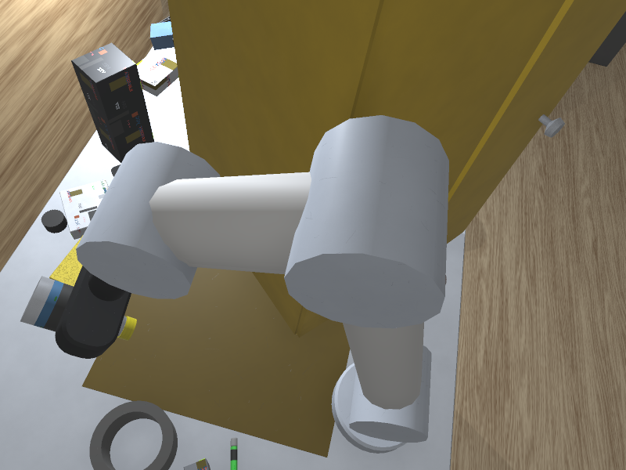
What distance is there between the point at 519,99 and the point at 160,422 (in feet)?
1.957

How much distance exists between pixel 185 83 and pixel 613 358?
1508 mm

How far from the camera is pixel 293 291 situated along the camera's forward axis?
12.35 inches

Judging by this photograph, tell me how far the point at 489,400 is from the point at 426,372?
2.878 feet

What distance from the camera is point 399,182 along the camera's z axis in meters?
0.289

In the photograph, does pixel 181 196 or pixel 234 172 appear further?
pixel 234 172

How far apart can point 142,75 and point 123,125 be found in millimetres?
213

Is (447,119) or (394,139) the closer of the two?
(394,139)

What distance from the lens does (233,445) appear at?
0.665 metres

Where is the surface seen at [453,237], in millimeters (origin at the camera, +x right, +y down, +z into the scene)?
(264, 5, 892)

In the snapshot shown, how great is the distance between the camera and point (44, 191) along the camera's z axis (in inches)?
37.41

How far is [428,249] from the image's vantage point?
27.6 centimetres

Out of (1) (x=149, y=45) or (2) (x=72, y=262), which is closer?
(2) (x=72, y=262)

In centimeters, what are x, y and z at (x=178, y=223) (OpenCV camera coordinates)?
(-10.6, -0.9, 37.6)

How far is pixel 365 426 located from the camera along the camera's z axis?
0.605 metres

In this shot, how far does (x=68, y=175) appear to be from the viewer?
879mm

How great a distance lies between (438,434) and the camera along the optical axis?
716mm
